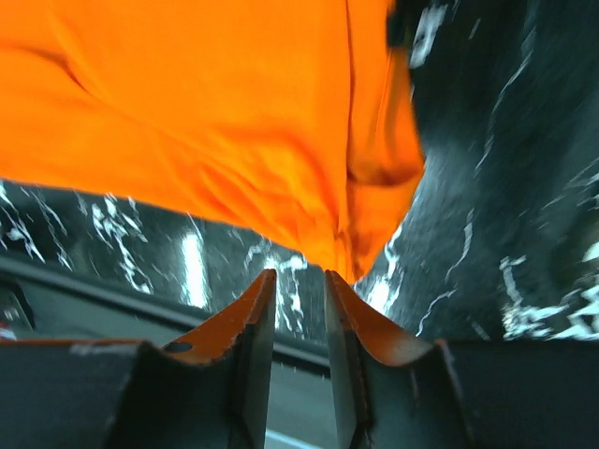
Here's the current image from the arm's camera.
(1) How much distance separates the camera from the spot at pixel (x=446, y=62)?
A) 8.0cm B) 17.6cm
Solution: B
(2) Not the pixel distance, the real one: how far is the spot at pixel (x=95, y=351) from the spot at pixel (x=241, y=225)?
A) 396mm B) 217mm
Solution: B
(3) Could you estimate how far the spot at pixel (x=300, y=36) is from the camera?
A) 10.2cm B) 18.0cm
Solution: B
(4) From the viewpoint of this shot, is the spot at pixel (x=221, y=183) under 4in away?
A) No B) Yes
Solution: A
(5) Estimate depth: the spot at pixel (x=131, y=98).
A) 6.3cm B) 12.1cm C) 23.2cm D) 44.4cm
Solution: C
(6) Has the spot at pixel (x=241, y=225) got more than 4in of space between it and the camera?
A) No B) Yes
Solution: B
